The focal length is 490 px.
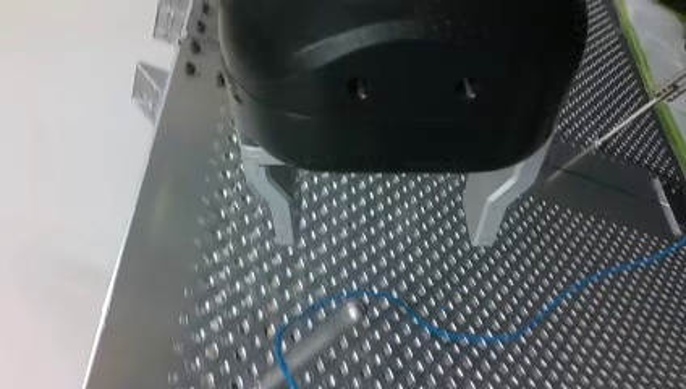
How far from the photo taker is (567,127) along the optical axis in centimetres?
72.4

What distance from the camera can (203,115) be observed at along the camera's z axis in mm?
447

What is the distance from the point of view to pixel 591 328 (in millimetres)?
529

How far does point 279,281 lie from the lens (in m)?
0.398

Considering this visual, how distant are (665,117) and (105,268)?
0.949m

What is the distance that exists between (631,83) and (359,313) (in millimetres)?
773

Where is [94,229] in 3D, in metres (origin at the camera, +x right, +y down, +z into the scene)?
(-0.184, 0.014, 0.357)

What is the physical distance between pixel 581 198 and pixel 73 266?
1.919ft

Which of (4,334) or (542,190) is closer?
(4,334)

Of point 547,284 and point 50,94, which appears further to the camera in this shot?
point 547,284

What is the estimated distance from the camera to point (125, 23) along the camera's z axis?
49.7cm

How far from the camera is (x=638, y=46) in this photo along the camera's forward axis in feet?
3.310

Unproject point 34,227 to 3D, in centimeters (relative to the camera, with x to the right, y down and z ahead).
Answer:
(-21.6, 1.2, 33.9)

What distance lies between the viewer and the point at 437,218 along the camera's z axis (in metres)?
0.512

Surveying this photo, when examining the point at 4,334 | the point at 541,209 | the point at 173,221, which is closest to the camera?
the point at 4,334

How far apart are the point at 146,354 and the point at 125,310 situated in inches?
1.32

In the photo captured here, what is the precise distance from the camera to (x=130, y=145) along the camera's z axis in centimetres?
42.0

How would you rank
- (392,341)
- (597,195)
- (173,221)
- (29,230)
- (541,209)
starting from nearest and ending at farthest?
1. (29,230)
2. (173,221)
3. (392,341)
4. (541,209)
5. (597,195)

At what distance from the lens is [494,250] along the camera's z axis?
0.525 m

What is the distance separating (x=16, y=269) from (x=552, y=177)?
584 millimetres

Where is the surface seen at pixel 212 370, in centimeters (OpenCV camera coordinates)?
(-9.4, 11.1, 34.1)

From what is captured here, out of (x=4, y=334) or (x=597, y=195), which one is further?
(x=597, y=195)

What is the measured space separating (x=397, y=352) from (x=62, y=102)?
34.7cm
